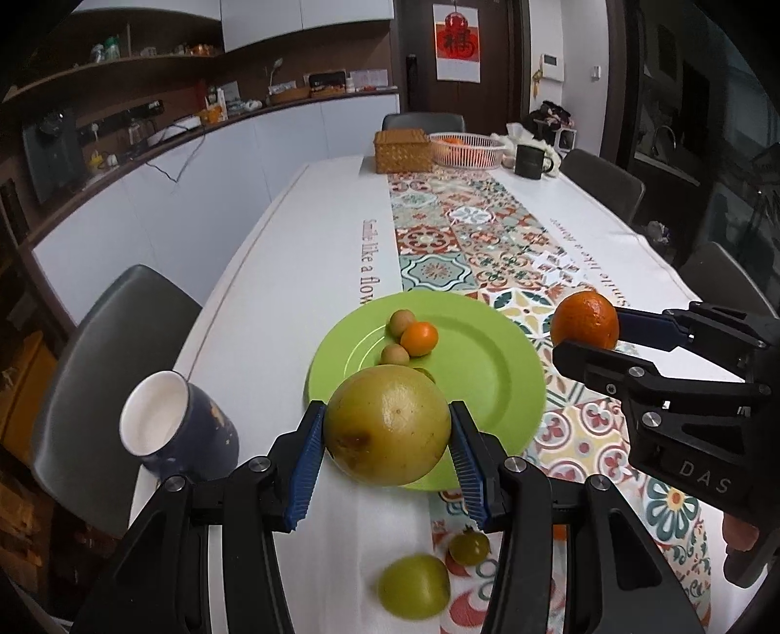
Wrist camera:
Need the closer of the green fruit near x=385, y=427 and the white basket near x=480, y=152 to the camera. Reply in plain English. Of the green fruit near x=385, y=427 and the white basket near x=480, y=152, nearest the camera position is the green fruit.
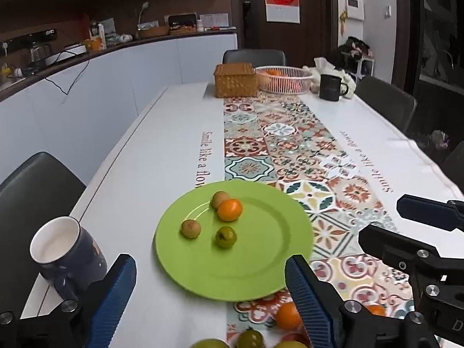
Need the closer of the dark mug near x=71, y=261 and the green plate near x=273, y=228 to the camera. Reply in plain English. Of the dark mug near x=71, y=261 and the green plate near x=273, y=228, nearest the camera position is the dark mug.
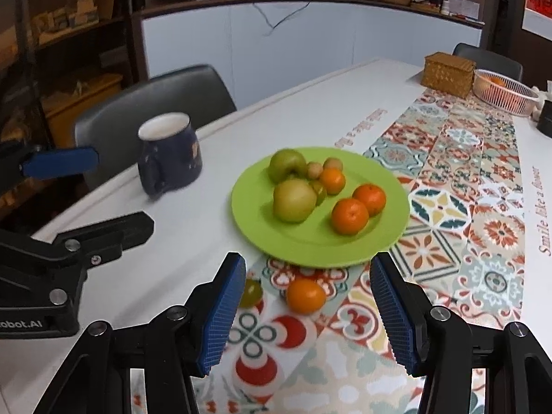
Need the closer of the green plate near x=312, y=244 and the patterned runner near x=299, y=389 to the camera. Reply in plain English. Of the green plate near x=312, y=244 and the patterned runner near x=299, y=389, nearest the camera position is the patterned runner.
